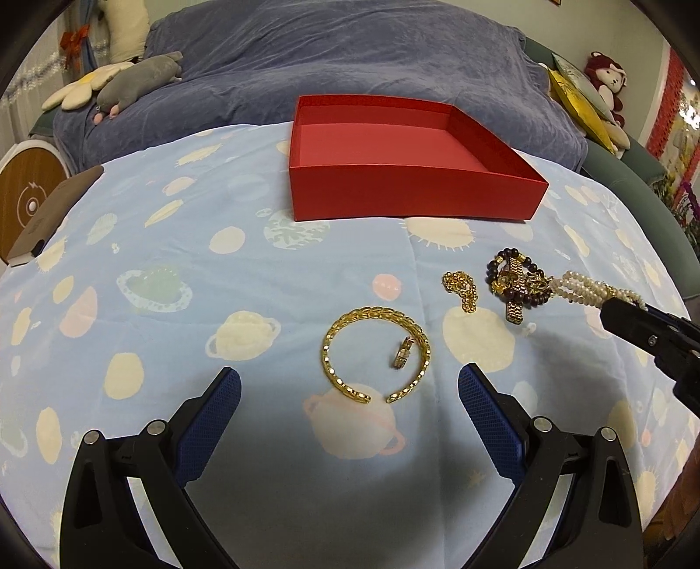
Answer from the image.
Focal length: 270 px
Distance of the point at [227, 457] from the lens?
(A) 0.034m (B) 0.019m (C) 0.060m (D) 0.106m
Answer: (D)
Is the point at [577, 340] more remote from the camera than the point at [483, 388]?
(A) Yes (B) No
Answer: (A)
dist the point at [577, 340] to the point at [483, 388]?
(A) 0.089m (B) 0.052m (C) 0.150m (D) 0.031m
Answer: (C)
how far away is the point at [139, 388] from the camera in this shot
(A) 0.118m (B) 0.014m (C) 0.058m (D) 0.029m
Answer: (A)
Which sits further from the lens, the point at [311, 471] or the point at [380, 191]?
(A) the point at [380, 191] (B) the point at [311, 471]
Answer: (A)
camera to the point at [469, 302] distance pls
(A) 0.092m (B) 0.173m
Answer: (B)
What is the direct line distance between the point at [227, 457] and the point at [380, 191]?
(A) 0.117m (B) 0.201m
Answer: (B)
